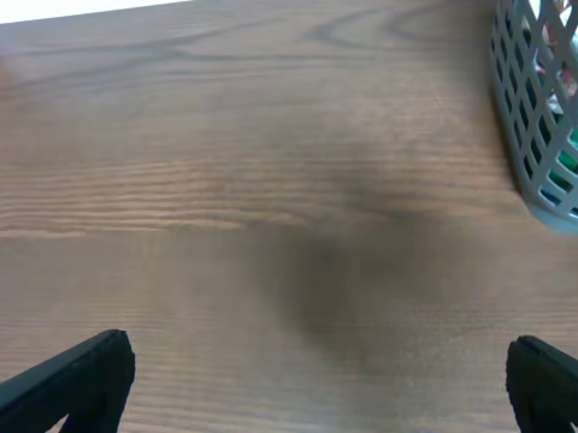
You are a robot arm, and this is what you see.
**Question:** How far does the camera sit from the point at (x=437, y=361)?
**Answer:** Close to 0.284m.

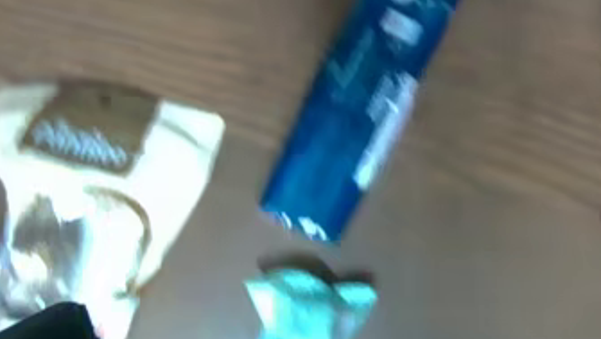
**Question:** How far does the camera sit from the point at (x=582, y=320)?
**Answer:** Close to 0.390m.

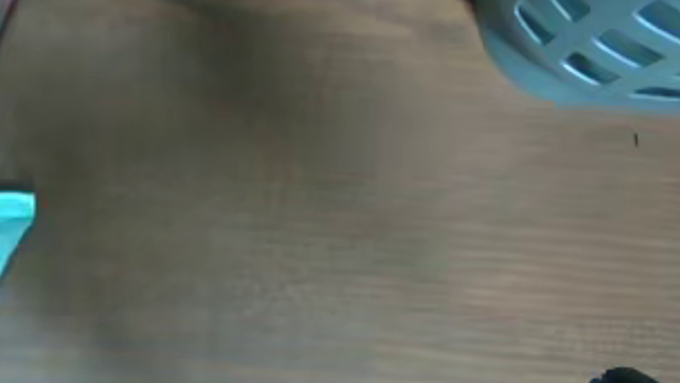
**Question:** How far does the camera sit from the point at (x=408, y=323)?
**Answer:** Close to 0.283m.

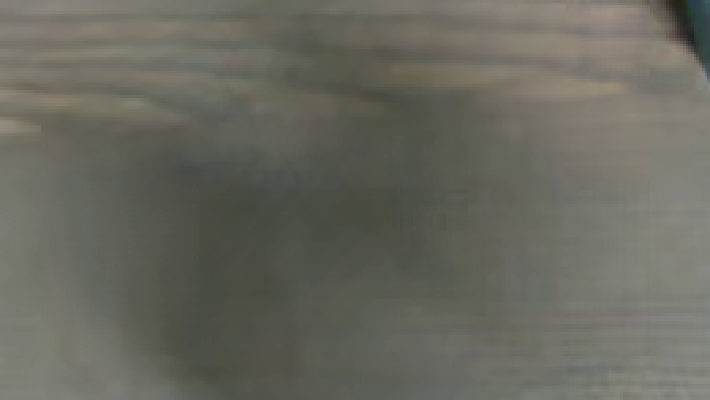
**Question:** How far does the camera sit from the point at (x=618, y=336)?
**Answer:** Close to 0.309m.

